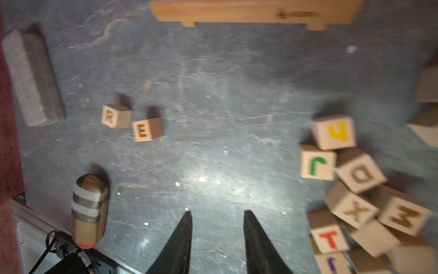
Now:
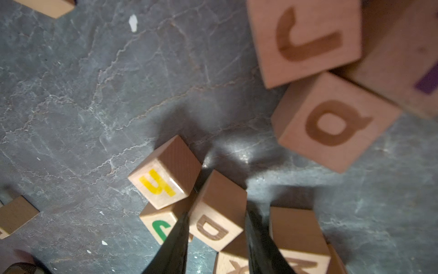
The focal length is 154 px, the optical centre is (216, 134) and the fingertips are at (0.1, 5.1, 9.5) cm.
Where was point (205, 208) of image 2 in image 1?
[367, 159]
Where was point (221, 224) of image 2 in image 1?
[372, 172]
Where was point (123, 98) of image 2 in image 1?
[314, 81]
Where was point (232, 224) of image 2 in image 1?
[380, 174]
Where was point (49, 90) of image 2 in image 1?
[263, 60]
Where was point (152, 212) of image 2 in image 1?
[316, 150]
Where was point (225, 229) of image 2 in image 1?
[372, 176]
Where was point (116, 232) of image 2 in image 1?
[224, 172]
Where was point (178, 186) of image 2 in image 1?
[353, 138]
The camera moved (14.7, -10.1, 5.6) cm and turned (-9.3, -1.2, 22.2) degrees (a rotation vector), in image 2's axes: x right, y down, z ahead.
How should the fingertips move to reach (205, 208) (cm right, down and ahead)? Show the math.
Same point in image 1: (367, 159)
Lens distortion: small
Without the rotation = (367, 159) rotated by (9.3, 1.2, -22.2) degrees = (370, 73)
Shift in x = 370 − 205 = 165 px
Pixels from centre = 370 − 216 = 154 px
Depth = (focal length × move right − pixels from centre × move ahead) ÷ shift = (154 × 14.7 − 154 × 5.6) ÷ 165 = (2263.8 − 862.4) ÷ 165 = 1401.4 ÷ 165 = 8.5 cm
Right of the camera ≈ -0.6 cm
Down from the camera ≈ 3.8 cm
From the fingertips = (right, down, depth) − fingertips = (-0.6, 3.8, 8.5) − (0.1, 5.1, 9.5) = (-0.7, -1.3, -1.0) cm
Would closing now pinch that exact spot? maybe
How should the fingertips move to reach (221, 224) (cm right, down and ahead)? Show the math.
Same point in image 1: (372, 172)
Lens distortion: small
Without the rotation = (372, 172) rotated by (9.3, 1.2, -22.2) degrees = (378, 84)
Shift in x = 378 − 221 = 157 px
Pixels from centre = 378 − 216 = 162 px
Depth = (focal length × move right − pixels from centre × move ahead) ÷ shift = (154 × 14.7 − 162 × 5.6) ÷ 157 = (2263.8 − 907.2) ÷ 157 = 1356.6 ÷ 157 = 8.6 cm
Right of the camera ≈ 0.3 cm
Down from the camera ≈ 4.7 cm
From the fingertips = (right, down, depth) − fingertips = (0.3, 4.7, 8.6) − (0.1, 5.1, 9.5) = (0.2, -0.4, -0.9) cm
Would closing now pinch that exact spot? yes
